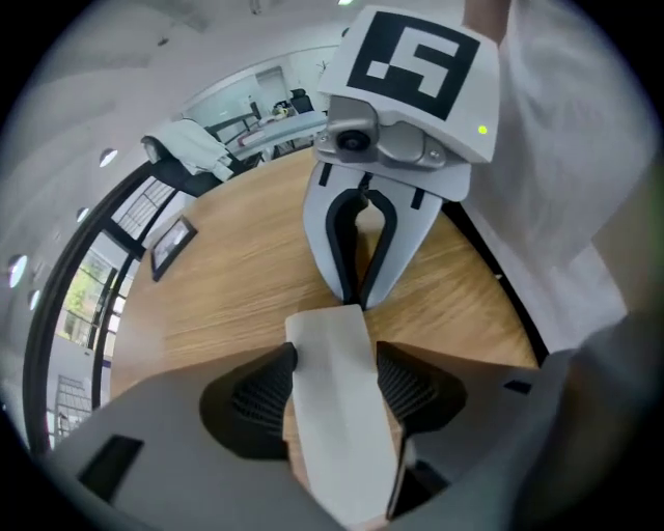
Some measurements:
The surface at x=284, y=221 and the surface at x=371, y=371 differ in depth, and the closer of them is the surface at x=371, y=371.
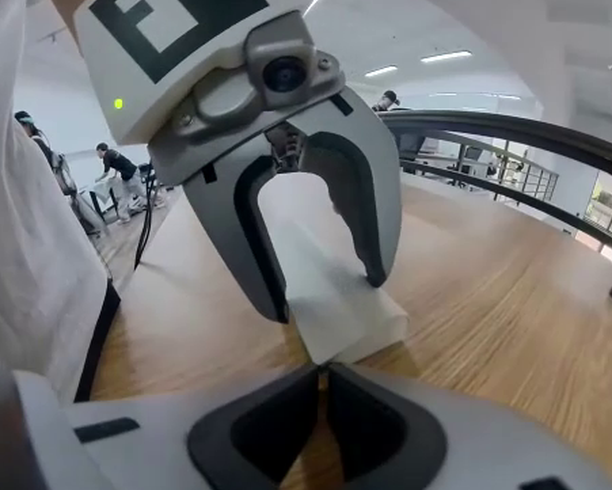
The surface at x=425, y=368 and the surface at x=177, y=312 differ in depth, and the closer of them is the surface at x=425, y=368.
